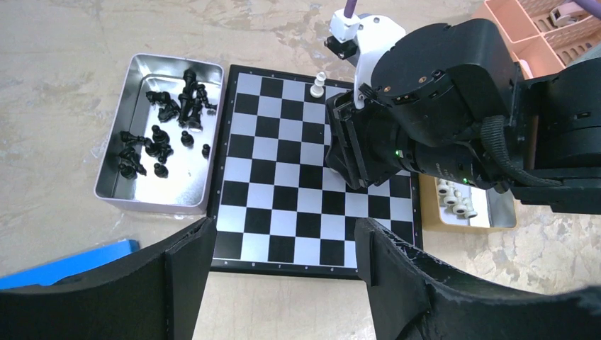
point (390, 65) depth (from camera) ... 19 cm.
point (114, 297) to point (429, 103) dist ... 17 cm.
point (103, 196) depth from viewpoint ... 33 cm.
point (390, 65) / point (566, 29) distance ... 55 cm.
